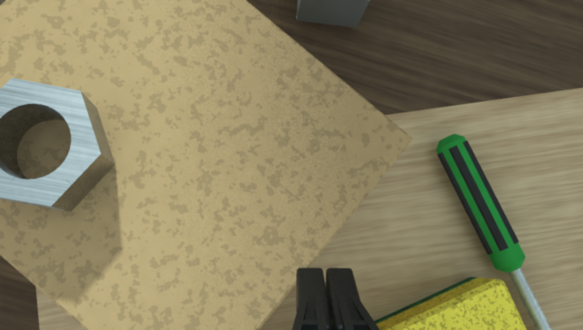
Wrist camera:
the nut left/right from fingers: 64 millimeters left
the box seen at <189, 159> left/right from fingers: 39 millimeters left
pixel <222, 145> left/right from fingers: 29 millimeters left
